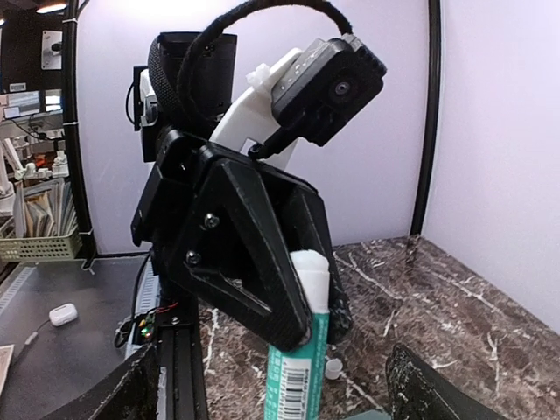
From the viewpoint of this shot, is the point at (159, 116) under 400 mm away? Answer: yes
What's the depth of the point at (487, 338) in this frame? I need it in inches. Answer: about 17.5 in
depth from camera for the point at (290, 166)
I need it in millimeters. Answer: about 778 mm
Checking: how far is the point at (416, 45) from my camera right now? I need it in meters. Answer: about 0.754 m
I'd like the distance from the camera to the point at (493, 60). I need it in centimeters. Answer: about 57.2 cm
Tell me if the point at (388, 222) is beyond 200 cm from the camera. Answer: no
